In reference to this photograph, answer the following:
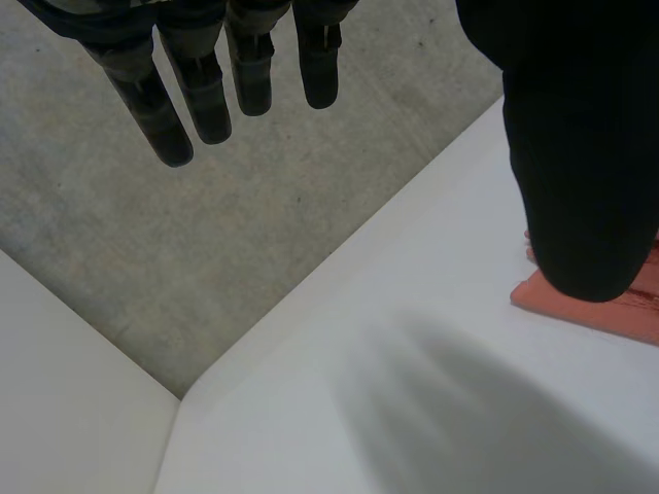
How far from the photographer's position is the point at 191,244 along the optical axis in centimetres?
61.8

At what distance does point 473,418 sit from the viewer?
0.713 ft

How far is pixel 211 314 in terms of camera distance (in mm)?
642

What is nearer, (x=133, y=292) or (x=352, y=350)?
(x=352, y=350)

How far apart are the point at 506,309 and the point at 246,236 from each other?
446 millimetres

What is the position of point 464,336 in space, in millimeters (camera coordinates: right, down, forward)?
(91, 58, 274)

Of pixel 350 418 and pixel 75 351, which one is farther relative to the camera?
pixel 75 351

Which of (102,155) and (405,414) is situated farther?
(102,155)

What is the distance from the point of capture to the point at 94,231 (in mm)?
588

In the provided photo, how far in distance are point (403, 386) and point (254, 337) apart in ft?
1.206

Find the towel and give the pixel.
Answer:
[616,317]

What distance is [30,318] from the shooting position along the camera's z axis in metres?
0.504

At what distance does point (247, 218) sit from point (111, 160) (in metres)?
0.209

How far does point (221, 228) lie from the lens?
0.623 metres

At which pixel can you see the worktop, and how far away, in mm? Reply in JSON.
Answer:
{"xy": [412, 413], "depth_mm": 253}

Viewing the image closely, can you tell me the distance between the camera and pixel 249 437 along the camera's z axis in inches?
14.84

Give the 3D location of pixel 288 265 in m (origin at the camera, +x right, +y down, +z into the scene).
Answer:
(-0.067, 0.024, 0.654)

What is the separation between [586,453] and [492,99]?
0.633m

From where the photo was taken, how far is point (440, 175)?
1.881 ft
